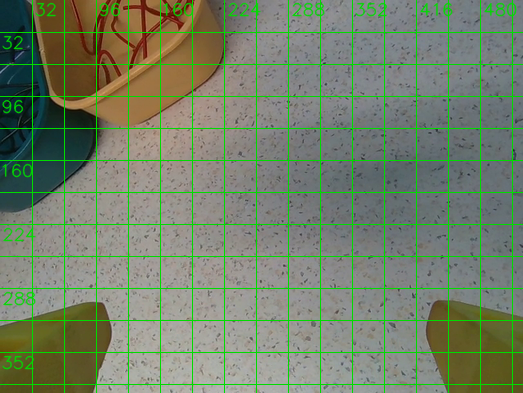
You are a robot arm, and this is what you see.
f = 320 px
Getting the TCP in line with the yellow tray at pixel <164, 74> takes 0.083m to the left and 0.049m up.
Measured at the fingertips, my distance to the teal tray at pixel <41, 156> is 0.281m.
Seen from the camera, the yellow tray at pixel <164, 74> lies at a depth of 0.261m.
